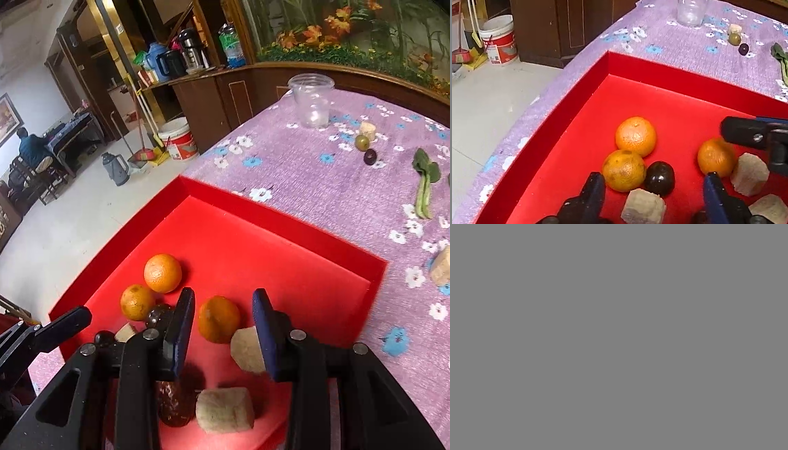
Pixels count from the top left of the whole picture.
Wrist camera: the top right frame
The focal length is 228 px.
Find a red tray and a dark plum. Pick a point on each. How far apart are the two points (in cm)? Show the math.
Red tray: at (693, 87), depth ≈ 26.1 cm
Dark plum: at (659, 183), depth ≈ 16.4 cm
Gap across the image ≈ 9.4 cm
Depth gap = 26.1 - 16.4 = 9.7 cm
Total distance = √(gap across the image² + depth gap²) = √(9.4² + 9.7²) = 13.5 cm
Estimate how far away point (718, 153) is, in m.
0.182
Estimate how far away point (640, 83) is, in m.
0.274
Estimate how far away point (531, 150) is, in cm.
16.0
